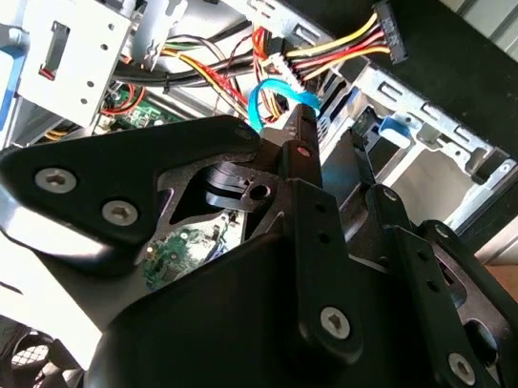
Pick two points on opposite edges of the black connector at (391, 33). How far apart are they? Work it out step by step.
Actual span ≈ 2.4 cm
Endpoints: (380, 1), (401, 62)
Span in pixels = sqrt((401 - 380)^2 + (62 - 1)^2) = 65 px
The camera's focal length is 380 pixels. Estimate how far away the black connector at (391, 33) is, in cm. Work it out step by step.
Depth = focal length * actual span / span in pixels = 380 * 2.4 / 65 = 14.0 cm
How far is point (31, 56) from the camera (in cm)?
16.8
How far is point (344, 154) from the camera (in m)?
0.16
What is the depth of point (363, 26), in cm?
14.9
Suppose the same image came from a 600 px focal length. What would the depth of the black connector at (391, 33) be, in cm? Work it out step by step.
Depth = focal length * actual span / span in pixels = 600 * 2.4 / 65 = 22.2 cm
